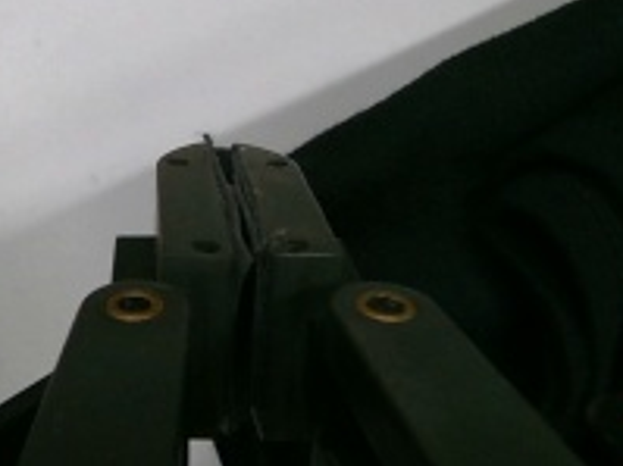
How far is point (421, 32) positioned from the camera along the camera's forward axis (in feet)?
0.92

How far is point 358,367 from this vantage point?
0.07m

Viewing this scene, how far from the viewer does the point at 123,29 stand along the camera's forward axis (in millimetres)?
257

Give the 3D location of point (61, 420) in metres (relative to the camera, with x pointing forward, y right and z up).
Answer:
(0.057, -0.022, -0.016)

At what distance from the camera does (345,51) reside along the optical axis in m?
0.27

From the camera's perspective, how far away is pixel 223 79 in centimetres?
25.8

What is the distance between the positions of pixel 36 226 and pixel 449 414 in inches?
7.80

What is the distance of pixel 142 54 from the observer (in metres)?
0.26

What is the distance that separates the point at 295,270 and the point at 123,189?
166 millimetres

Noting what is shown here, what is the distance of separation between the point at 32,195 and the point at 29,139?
23 mm

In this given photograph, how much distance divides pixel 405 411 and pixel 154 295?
3.0 centimetres

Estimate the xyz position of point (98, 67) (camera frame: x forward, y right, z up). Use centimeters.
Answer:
(25.0, -8.2, 6.4)

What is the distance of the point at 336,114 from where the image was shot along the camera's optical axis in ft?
0.86

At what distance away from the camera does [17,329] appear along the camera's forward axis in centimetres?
21.7

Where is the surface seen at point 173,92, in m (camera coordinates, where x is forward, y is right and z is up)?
(0.253, -0.053, 0.054)

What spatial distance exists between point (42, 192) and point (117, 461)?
0.20m

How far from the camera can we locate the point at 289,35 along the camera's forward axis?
0.881 feet

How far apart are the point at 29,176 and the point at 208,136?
2.65 inches
